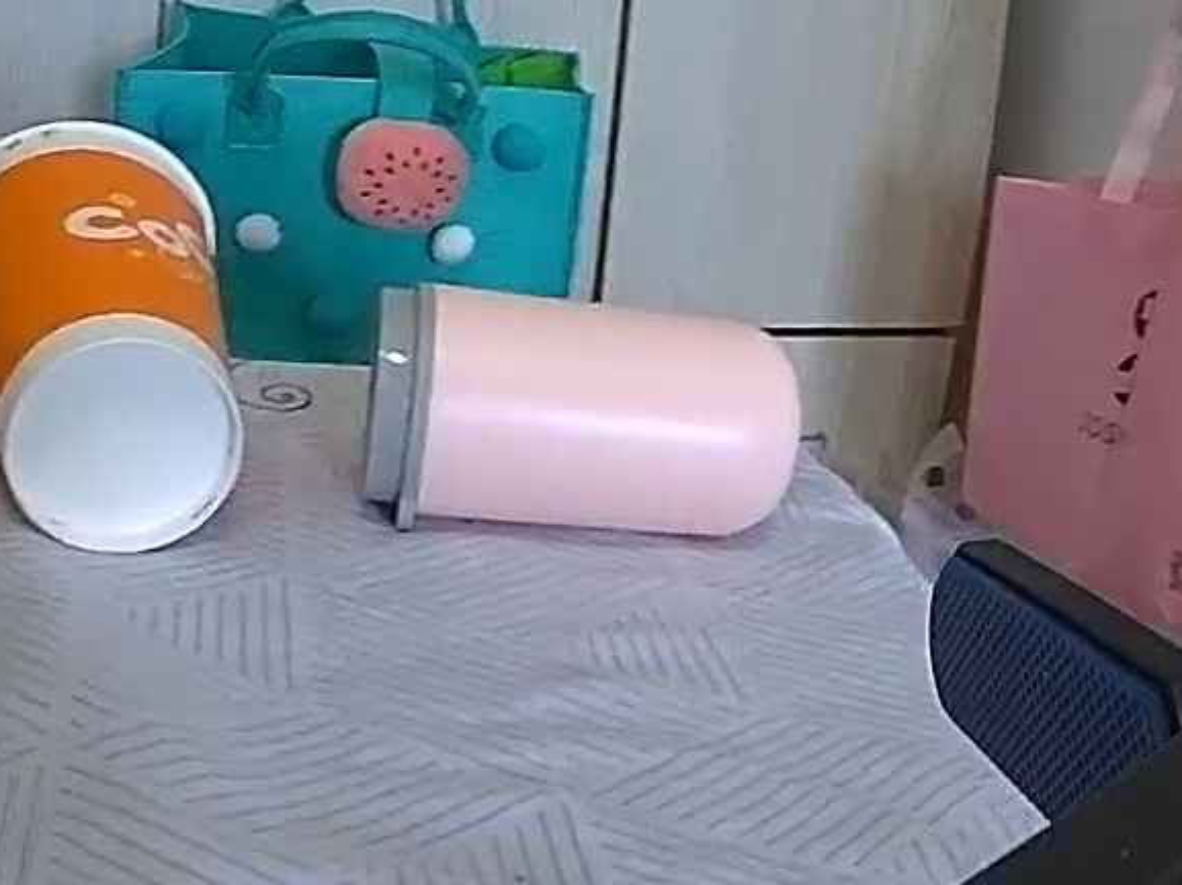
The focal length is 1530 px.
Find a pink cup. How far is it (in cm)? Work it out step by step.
Position in the image: (513, 410)
Edge pixels: (369, 403), (799, 424)
Size in the image = sqrt((799 - 369)^2 + (424 - 403)^2) = 431 px
True size: about 11.3 cm
Depth = focal length * true size / size in the image = 1530 * 11.3 / 431 = 40.1 cm
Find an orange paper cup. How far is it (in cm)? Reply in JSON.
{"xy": [68, 234], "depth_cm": 39.7}
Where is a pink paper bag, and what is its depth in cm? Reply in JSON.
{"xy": [1137, 418], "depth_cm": 89.0}
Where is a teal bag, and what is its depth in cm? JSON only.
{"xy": [365, 150], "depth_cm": 90.8}
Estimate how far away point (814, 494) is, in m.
0.444
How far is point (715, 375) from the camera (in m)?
0.393
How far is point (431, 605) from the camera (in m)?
0.355
